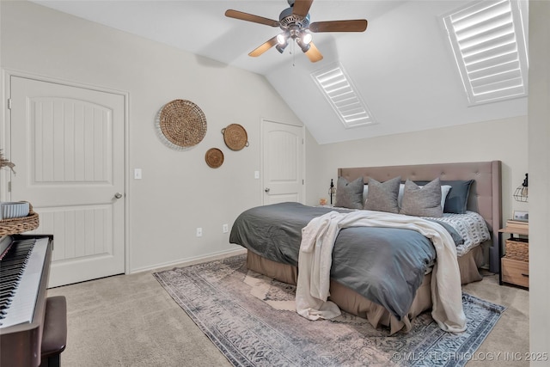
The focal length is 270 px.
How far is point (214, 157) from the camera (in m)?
3.62
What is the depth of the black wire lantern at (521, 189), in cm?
276.6
